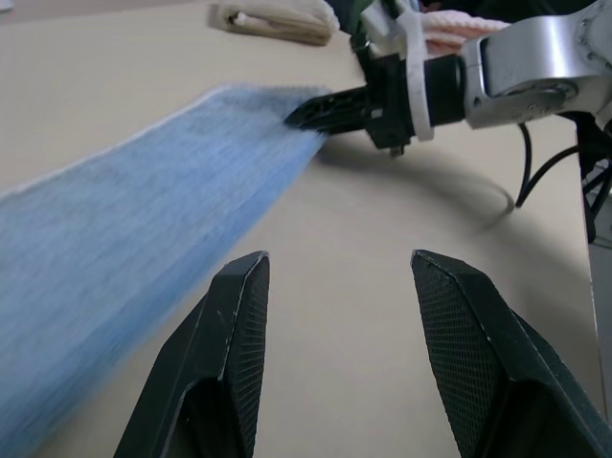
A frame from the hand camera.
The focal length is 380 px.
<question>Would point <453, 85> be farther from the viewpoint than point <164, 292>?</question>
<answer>Yes</answer>
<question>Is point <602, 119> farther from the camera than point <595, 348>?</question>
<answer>Yes</answer>
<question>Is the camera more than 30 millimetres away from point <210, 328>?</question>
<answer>Yes</answer>
